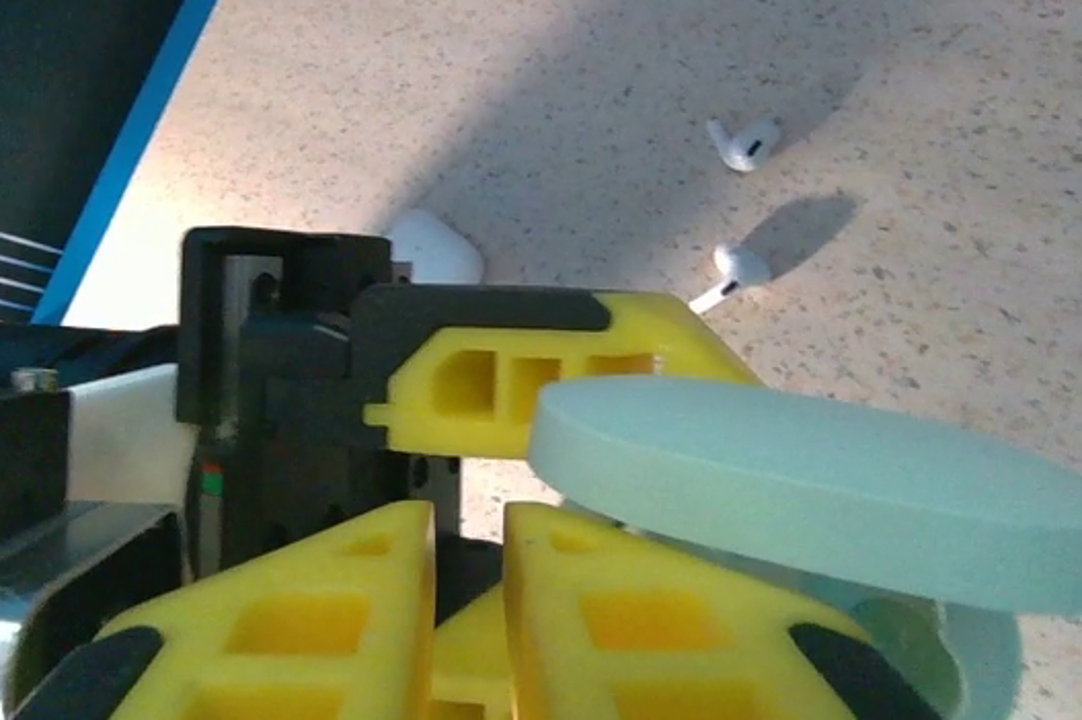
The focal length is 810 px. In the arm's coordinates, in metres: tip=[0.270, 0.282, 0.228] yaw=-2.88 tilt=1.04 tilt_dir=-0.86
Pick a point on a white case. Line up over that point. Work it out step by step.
White case: pixel (434, 243)
Where the gripper would land: (877, 578)
Error right in the picture ≈ -0.161 m
Error up in the picture ≈ 0.153 m
Picture right, in the arm's axes = (cos(yaw), sin(yaw)) = (cos(-2.88), sin(-2.88)) = (-0.966, -0.259)
Picture up, in the arm's axes = (-sin(yaw), cos(yaw)) = (0.259, -0.966)
Move = error right × picture right + error up × picture up = -0.161 × (-0.966, -0.259) + 0.153 × (0.259, -0.966) = (0.195, -0.106) m
New position = tip + move = (0.270, 0.282) + (0.195, -0.106) = (0.465, 0.176) m
Distance to move = √(0.195² + (-0.106)²) = 0.222 m
Already lined up (within 0.02 m)? 0.222 ≥ 0.02, so no
